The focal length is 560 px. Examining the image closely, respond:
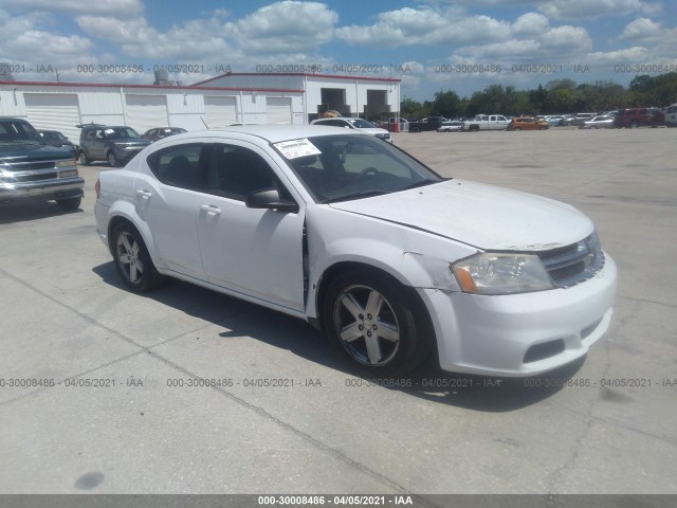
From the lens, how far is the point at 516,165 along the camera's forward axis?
59.9 ft

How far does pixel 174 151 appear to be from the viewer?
203 inches

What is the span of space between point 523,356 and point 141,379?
8.26 ft

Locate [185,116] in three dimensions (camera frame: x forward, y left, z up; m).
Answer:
(39.31, 10.68, 9.57)

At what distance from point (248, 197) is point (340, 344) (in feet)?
3.99

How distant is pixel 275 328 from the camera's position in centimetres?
465

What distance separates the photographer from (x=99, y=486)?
2.80 metres

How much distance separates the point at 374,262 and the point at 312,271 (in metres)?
0.57

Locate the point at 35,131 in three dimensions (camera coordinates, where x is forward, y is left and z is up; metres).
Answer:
(11.08, 5.97, 2.41)

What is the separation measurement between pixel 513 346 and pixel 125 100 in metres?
36.8

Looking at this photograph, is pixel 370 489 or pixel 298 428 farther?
pixel 298 428

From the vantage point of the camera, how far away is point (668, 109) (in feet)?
149

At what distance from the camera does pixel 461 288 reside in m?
3.16

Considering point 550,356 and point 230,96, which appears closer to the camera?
point 550,356

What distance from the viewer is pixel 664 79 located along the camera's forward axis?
7925cm

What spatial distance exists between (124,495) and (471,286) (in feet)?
6.84

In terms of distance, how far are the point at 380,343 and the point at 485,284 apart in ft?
2.78

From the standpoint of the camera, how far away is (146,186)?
524 centimetres

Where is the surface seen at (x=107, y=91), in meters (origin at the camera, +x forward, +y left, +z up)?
(34.38, 14.13, 9.92)

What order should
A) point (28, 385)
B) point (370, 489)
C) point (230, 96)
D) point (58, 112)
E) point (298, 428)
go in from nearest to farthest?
point (370, 489)
point (298, 428)
point (28, 385)
point (58, 112)
point (230, 96)

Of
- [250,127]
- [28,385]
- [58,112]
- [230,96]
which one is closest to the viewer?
[28,385]

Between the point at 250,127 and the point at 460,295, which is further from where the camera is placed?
the point at 250,127

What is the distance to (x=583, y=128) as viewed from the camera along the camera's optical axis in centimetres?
5156
